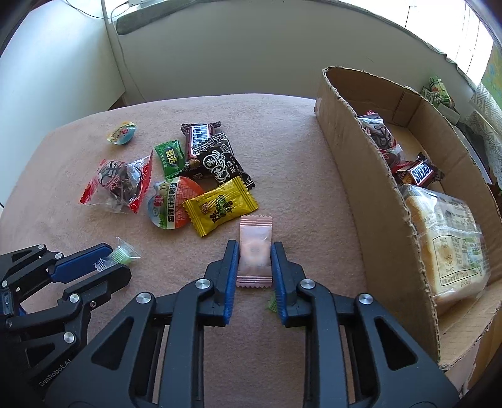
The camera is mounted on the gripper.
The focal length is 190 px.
Work out the camera-relative left/right, up/down and forward/back move that takes the yellow packet at pixel (x=231, y=200) to the spot where the cardboard box at pixel (x=396, y=279) is.

Right: 88 mm, then down: 40 mm, then back: 65 mm

Is the 50 mm opening of the gripper too small for the yellow packet?

No

Does the yellow packet need to move down or up in the image so that it reaches the pink sachet?

Down

right or left: where does the pink sachet have to go to get to the cardboard box at pixel (x=396, y=279)?

Right

In camera depth, does carrying the cardboard box at pixel (x=396, y=279) to the pink sachet take it farther from the lens or closer to the lens?

Farther

